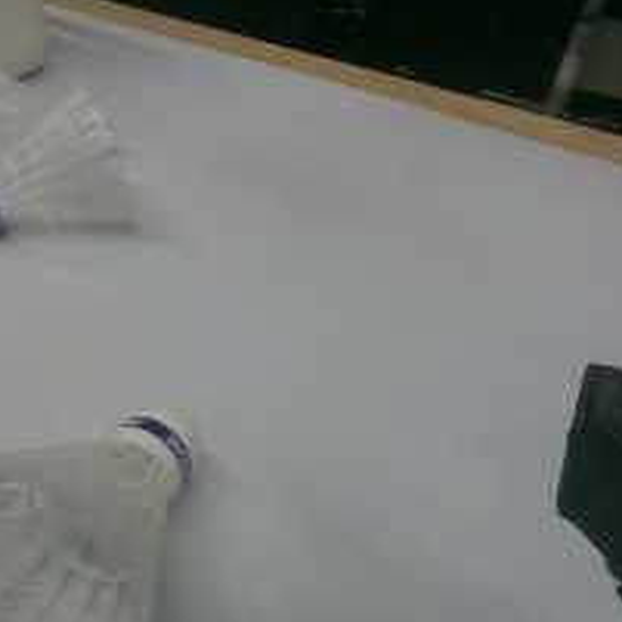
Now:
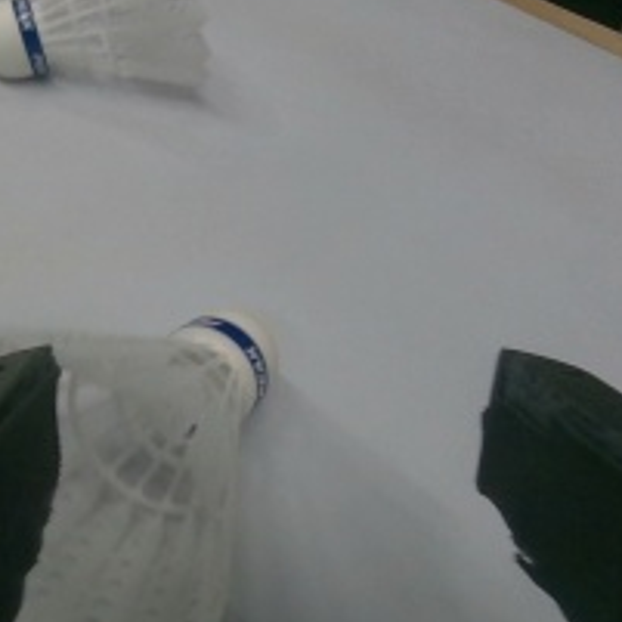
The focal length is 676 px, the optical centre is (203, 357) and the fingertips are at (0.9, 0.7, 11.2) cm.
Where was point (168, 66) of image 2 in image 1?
[102, 209]
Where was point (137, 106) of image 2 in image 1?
[82, 244]
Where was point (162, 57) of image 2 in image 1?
[95, 203]
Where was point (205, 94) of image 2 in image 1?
[139, 225]
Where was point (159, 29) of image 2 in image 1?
[90, 181]
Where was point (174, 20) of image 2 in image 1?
[101, 172]
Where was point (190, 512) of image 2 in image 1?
[115, 579]
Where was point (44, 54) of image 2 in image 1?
out of view
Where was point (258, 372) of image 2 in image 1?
[179, 456]
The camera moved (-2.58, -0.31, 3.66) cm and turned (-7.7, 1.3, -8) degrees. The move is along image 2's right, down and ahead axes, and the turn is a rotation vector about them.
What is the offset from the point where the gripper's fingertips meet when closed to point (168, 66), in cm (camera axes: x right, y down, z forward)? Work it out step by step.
Match in image 1: (102, 209)
Lens distortion: small
Without the rotation = (102, 209) rotated by (7.7, -1.3, 8) degrees = (111, 95)
Shift in x = 111 - 168 = -57 px
Pixels from centre = 111 - 203 = -92 px
Depth = (focal length * move right - pixels from centre * move ahead) / shift = (676 * (-2.58) - (-92) * 3.66) / (-57) = (-1744.08 - (-336.72)) / (-57) = -1407.36 / (-57) = 24.7 cm
Right of the camera = (x - centre x) * depth / focal length = (168 - 203) * 24.7 / 676 = -1.3 cm
Down from the camera = (y - centre y) * depth / focal length = (66 - 357) * 24.7 / 676 = -10.6 cm
From the fingertips = (right, down, depth) - fingertips = (-1.3, -10.6, 24.7) - (0.9, 0.7, 11.2) = (-2.2, -11.3, 13.5) cm
Between the fingers? no
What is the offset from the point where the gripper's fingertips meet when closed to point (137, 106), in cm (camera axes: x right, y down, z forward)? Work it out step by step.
Match in image 1: (82, 244)
Lens distortion: small
Without the rotation = (82, 244) rotated by (7.7, -1.3, 8) degrees = (86, 130)
Shift in x = 86 - 137 = -51 px
Pixels from centre = 86 - 203 = -117 px
Depth = (focal length * move right - pixels from centre * move ahead) / shift = (676 * (-2.58) - (-117) * 3.66) / (-51) = (-1744.08 - (-428.22)) / (-51) = -1315.86 / (-51) = 25.8 cm
Right of the camera = (x - centre x) * depth / focal length = (137 - 203) * 25.8 / 676 = -2.5 cm
Down from the camera = (y - centre y) * depth / focal length = (106 - 357) * 25.8 / 676 = -9.6 cm
From the fingertips = (right, down, depth) - fingertips = (-2.5, -9.6, 25.8) - (0.9, 0.7, 11.2) = (-3.4, -10.3, 14.6) cm
Between the fingers? no
